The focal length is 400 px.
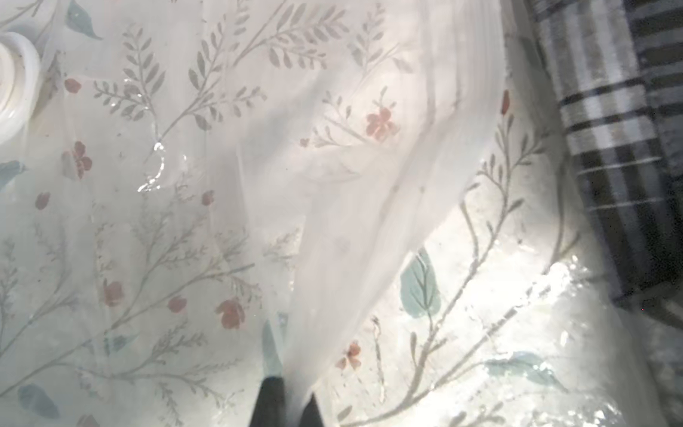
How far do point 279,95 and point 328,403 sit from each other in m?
0.12

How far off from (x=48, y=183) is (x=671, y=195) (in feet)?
0.79

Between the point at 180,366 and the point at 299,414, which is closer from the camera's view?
the point at 299,414

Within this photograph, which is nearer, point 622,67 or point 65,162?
point 622,67

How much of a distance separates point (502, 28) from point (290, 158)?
3.97 inches

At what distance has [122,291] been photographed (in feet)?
0.55

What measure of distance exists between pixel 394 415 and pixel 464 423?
2.5cm

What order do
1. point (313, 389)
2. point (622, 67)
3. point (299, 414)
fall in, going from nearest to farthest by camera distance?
point (299, 414) < point (622, 67) < point (313, 389)

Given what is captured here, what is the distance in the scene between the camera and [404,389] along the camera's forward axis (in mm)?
164

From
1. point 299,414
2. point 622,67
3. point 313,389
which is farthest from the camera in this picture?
point 313,389

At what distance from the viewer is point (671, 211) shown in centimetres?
14.1

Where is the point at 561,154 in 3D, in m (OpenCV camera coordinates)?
(0.083, -0.022, 0.168)

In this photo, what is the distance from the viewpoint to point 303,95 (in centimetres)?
17.2

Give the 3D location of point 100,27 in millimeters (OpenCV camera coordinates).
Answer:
(-120, -87, 177)

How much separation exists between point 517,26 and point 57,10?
0.22 meters

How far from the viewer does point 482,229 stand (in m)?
0.17

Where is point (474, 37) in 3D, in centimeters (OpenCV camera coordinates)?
(5.4, -6.9, 17.1)

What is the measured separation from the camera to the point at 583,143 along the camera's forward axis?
14.9 cm

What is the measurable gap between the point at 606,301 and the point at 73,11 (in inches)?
10.29

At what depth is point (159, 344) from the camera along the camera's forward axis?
16.7 centimetres

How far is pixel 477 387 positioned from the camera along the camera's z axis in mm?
164

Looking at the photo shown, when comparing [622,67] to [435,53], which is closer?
[622,67]

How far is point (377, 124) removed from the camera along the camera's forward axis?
17.0cm
